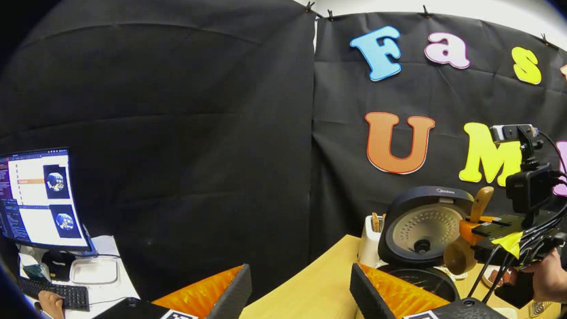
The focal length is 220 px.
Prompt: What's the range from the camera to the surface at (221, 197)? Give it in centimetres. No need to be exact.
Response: 77 centimetres

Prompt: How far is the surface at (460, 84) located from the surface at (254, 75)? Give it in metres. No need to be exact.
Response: 0.88 metres

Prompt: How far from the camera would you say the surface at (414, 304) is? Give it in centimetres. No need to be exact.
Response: 7 centimetres

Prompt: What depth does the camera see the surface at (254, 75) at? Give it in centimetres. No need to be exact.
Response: 81 centimetres

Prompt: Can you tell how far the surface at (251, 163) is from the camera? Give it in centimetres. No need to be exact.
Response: 85 centimetres

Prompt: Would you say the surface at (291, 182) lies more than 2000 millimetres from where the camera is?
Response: nope

